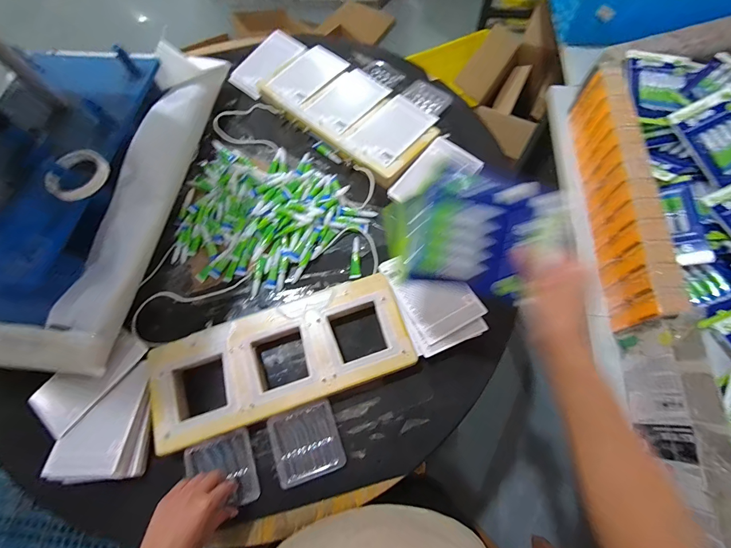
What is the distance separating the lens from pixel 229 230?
2.134 ft

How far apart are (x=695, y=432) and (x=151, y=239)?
35.07 inches

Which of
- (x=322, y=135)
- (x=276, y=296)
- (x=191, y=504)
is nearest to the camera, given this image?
(x=191, y=504)

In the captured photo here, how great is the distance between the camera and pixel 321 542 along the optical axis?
41.4cm

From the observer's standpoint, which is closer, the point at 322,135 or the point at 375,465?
the point at 375,465

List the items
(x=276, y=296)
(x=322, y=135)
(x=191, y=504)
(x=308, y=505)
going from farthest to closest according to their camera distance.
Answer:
(x=322, y=135) → (x=276, y=296) → (x=308, y=505) → (x=191, y=504)

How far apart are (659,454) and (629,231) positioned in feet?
1.093

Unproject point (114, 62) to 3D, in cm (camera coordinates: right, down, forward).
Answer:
(-50.3, -42.5, 66.4)

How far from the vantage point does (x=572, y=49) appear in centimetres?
86.8

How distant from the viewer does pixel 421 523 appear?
418mm

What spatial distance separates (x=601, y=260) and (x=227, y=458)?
28.59 inches

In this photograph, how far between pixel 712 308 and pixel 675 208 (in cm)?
18.0

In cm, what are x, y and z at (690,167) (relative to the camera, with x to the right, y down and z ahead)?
(59.8, -19.6, 61.0)

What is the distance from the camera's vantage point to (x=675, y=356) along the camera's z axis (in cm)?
45.5

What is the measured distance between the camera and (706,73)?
2.063 ft

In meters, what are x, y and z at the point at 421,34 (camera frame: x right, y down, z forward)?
(0.370, -1.606, 2.214)

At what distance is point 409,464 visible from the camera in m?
0.517

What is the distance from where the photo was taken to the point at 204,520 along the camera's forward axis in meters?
0.421

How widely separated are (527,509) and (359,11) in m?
2.638

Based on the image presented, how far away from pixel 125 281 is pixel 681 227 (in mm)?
977

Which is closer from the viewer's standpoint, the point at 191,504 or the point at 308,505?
the point at 191,504

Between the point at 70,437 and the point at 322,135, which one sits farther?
the point at 322,135

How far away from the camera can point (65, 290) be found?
0.551 metres
